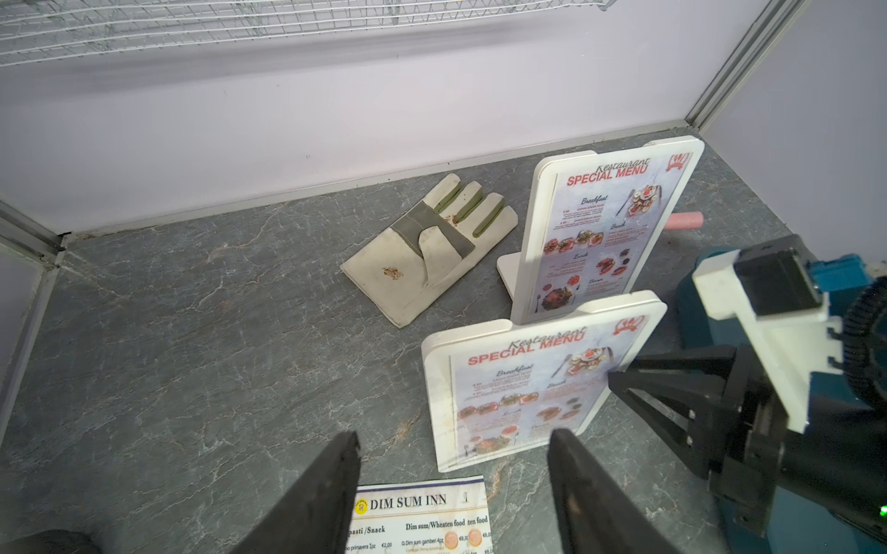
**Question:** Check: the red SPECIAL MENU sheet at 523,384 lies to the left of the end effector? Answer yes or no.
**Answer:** No

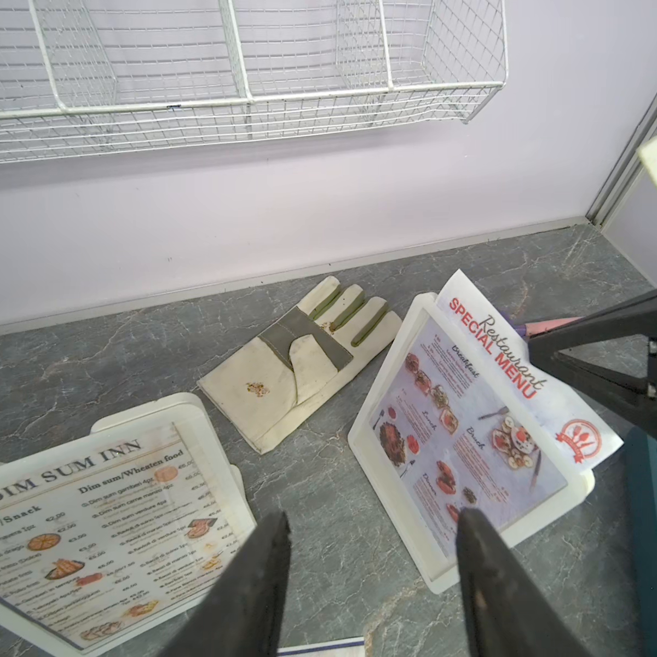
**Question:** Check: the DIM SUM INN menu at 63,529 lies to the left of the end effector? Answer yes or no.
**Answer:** Yes

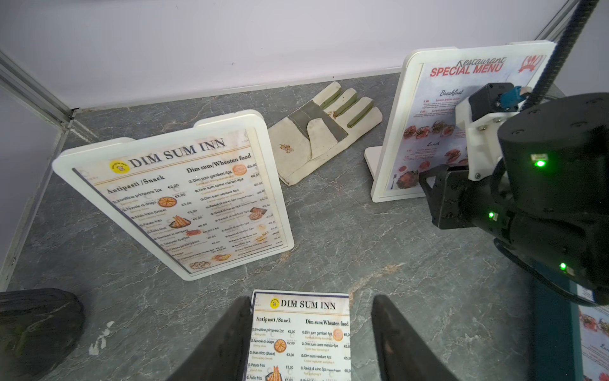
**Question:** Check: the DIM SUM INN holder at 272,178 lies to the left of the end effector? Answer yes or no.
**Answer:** Yes

